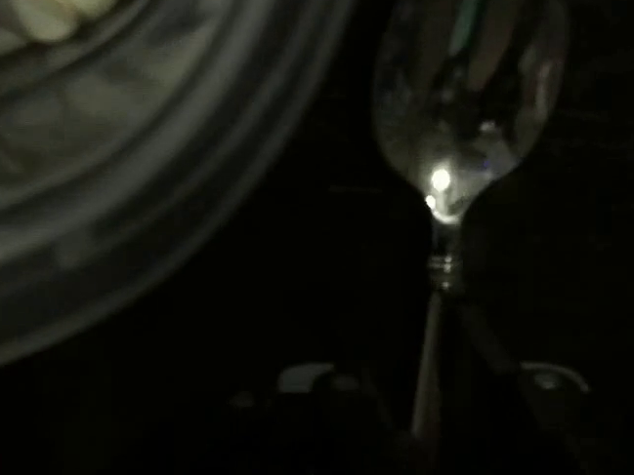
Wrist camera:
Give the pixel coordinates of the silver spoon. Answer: <473, 70>
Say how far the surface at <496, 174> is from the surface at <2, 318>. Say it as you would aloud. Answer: One hundred five millimetres.
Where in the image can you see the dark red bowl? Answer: Not in the image.
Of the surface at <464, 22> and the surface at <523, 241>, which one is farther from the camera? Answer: The surface at <523, 241>.
